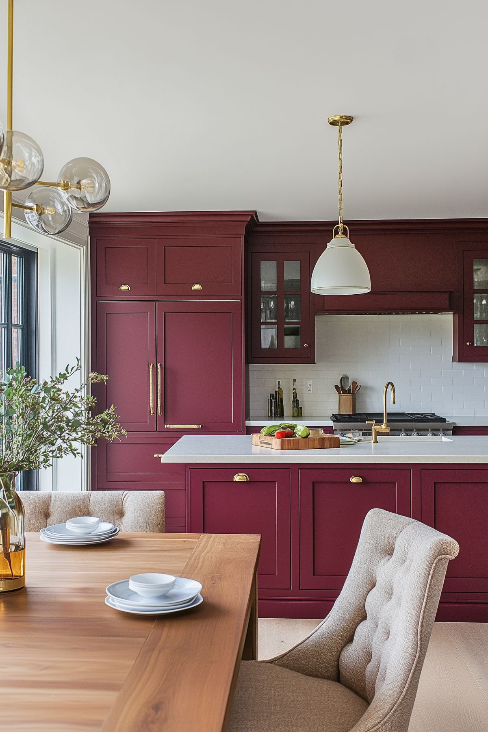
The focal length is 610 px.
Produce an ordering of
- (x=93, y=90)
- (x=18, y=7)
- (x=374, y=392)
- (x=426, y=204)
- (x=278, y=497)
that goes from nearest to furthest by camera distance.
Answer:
(x=18, y=7) → (x=93, y=90) → (x=278, y=497) → (x=426, y=204) → (x=374, y=392)

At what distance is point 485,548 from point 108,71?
9.20ft

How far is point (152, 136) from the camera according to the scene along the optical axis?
3.17m

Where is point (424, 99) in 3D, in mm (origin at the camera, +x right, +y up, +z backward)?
(792, 1173, -2703)

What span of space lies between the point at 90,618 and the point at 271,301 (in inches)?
158

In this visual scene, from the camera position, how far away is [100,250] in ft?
16.0

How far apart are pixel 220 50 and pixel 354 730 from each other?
219 centimetres

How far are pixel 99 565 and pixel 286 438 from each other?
5.52 feet

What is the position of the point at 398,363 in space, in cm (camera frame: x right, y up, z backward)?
(137, 3, -546)

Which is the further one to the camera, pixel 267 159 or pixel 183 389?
pixel 183 389

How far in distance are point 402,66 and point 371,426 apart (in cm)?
292

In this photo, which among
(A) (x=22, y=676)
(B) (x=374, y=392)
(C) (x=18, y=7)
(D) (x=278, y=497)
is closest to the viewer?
(A) (x=22, y=676)

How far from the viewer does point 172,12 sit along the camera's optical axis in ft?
6.67

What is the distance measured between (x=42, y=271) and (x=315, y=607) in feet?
9.93

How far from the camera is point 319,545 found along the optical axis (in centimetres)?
314

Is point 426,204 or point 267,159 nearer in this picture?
point 267,159

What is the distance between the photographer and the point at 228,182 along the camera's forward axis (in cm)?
399

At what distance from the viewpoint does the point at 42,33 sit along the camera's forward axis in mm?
2158

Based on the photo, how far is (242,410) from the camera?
15.7 ft

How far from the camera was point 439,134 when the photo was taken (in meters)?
3.13

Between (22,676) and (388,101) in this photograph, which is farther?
(388,101)

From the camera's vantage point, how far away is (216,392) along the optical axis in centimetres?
480

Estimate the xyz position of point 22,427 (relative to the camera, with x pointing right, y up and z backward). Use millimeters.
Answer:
(-512, -142, -1421)
